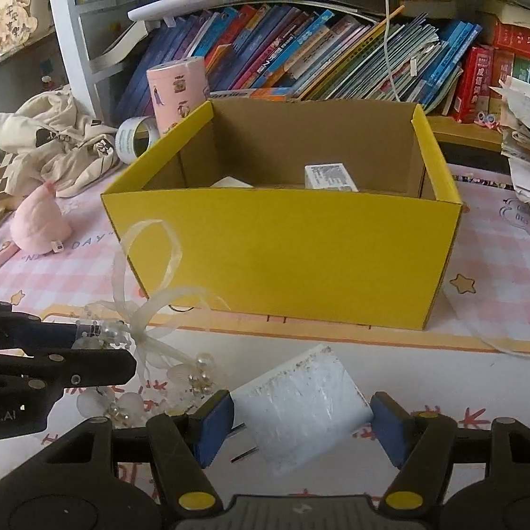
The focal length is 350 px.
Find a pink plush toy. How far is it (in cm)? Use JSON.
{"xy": [40, 229], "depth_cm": 34.0}
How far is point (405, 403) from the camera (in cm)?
23.7
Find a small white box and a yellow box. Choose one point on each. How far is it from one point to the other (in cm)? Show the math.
Small white box: pixel (334, 176), depth: about 33.2 cm
Yellow box: pixel (279, 248), depth: about 23.3 cm
Difference in the image plane: about 10.5 cm
Depth difference = 33.2 - 23.3 = 9.9 cm
Straight-line distance = sqrt(difference in the image plane^2 + depth difference^2) = sqrt(10.5^2 + 9.9^2) = 14.4 cm
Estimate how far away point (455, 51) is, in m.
0.40
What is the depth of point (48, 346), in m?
0.16
